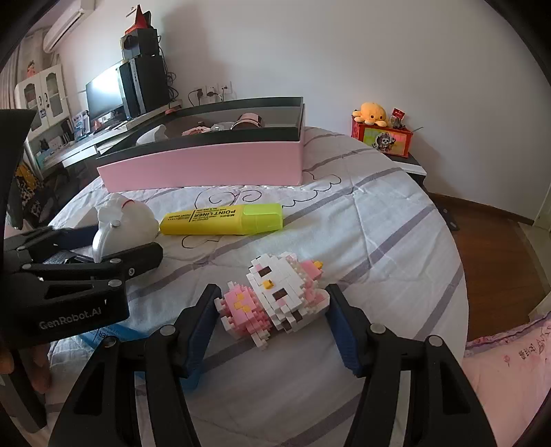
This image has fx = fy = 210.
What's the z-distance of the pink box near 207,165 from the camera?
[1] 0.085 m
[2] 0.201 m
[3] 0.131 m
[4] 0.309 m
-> 2
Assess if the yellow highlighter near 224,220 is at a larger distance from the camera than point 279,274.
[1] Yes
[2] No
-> 1
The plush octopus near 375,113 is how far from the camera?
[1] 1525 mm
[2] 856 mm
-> 2
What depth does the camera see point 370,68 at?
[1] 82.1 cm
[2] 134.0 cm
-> 1
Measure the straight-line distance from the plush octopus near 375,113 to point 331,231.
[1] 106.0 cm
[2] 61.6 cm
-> 1
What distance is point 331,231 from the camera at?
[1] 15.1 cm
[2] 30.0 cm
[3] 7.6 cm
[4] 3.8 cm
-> 1
